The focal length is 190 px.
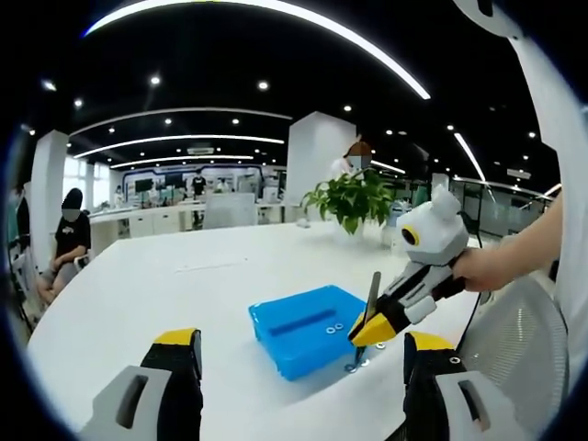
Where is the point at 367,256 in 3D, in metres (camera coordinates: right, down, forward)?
(0.235, 0.069, 0.689)

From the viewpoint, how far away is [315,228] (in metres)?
1.178

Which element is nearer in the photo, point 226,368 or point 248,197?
point 226,368

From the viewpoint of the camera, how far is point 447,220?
0.535 feet

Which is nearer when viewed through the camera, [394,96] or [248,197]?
[248,197]

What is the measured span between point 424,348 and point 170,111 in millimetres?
4335

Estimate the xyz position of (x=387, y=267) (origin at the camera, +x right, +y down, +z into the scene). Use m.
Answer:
(0.273, 0.096, 0.586)

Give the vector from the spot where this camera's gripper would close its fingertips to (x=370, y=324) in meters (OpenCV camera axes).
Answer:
(0.069, 0.034, 0.069)

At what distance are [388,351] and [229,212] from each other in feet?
5.335

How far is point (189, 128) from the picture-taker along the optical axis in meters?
3.455

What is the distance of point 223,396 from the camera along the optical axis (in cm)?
15.7

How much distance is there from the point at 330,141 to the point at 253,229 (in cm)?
262.2

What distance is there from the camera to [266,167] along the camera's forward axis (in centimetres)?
486.0

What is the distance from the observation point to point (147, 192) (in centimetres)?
375.7

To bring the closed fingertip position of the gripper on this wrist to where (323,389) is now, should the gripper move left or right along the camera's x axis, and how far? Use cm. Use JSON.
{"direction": "right", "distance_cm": 2.1}

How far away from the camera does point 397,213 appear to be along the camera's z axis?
77.4 cm

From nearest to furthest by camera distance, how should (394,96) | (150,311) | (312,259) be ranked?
(150,311), (312,259), (394,96)

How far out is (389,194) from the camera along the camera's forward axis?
2.480 feet

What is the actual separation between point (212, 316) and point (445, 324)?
454 mm

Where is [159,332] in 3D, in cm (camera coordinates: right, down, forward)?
(-24.8, 16.1, 23.5)

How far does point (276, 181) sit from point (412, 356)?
16.749 ft

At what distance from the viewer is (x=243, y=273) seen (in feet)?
1.682

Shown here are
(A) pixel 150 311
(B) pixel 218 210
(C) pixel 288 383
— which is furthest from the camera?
(B) pixel 218 210

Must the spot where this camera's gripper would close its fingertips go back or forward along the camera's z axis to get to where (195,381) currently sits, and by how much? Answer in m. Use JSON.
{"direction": "back", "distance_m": 0.057}

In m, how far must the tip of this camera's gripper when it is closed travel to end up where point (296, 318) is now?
0.212

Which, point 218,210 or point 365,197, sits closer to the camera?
point 365,197

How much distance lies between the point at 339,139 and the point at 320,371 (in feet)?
11.510
